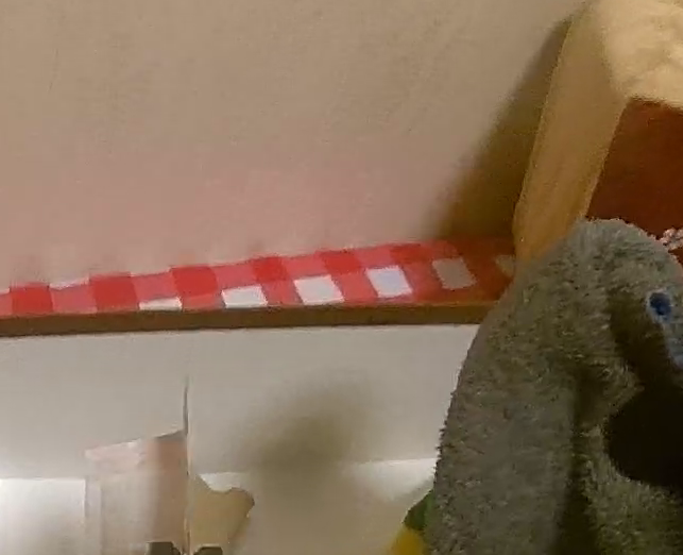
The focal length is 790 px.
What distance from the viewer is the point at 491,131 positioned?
575 mm

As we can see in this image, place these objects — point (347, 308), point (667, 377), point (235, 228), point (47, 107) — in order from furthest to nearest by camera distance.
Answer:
point (235, 228) > point (47, 107) > point (347, 308) > point (667, 377)

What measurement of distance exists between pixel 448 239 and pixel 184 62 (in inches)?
9.94

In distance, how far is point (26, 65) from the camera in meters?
0.422

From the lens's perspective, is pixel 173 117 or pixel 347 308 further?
pixel 173 117

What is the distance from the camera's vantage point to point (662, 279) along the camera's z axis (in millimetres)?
166

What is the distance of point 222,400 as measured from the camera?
371 mm

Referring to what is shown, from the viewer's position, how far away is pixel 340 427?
0.402m

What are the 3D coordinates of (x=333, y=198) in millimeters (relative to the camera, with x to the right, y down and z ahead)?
(-5, -56, 562)

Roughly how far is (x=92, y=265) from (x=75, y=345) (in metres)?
0.203

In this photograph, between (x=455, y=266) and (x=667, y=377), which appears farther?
(x=455, y=266)

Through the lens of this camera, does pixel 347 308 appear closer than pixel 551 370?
No

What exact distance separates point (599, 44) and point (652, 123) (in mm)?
92

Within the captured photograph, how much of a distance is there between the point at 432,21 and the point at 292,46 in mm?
96

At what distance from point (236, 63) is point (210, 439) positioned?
22.9 cm

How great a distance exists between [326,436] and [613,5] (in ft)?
1.029

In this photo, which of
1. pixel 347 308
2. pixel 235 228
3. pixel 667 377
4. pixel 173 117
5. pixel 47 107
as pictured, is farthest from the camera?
pixel 235 228

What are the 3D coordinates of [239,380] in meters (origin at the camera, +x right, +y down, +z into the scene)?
(-0.047, 0.047, 0.365)

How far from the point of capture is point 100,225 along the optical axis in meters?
0.506

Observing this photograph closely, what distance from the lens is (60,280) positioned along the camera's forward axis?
1.687ft

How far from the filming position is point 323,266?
56.3cm

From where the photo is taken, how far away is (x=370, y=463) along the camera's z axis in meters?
0.428

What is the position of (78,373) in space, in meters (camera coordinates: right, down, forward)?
(-0.118, 0.042, 0.340)
